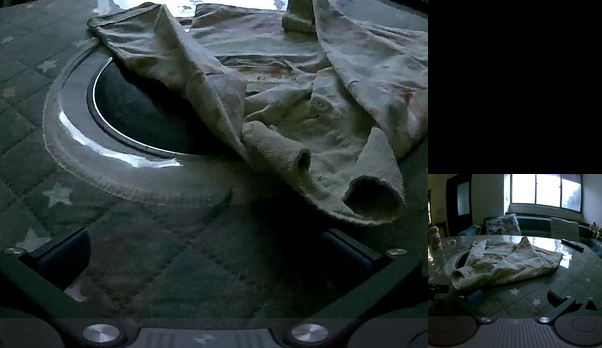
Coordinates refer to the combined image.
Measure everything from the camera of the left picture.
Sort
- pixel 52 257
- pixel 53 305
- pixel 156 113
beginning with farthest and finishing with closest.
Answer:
1. pixel 156 113
2. pixel 52 257
3. pixel 53 305

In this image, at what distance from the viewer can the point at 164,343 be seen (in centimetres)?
6.0

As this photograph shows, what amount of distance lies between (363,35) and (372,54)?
0.036 m

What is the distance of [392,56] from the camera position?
0.324m

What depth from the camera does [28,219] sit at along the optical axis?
0.204 m

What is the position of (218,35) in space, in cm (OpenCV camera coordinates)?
(0.6, -15.3, 37.6)

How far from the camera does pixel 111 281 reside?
177 millimetres

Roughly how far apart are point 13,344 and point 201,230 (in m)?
0.152

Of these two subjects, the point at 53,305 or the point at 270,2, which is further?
the point at 270,2

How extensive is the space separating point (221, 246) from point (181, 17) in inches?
13.12

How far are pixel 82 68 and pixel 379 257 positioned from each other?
1.090 ft

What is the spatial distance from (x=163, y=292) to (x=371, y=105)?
0.182m

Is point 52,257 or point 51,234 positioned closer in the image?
point 52,257

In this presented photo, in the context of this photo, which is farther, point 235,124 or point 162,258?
point 235,124

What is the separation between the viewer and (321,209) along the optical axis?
175 millimetres

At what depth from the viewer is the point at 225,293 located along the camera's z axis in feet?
0.572

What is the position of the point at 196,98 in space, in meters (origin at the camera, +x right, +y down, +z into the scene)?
(-0.013, -0.055, 0.257)

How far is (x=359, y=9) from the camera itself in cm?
50.0

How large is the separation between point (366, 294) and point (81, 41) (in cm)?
42.0

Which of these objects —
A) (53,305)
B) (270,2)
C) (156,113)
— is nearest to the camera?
(53,305)

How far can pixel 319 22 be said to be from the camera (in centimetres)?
35.1

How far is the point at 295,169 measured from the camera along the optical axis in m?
0.180

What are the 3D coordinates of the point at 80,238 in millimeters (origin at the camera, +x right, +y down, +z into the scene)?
(-50, 25, 129)
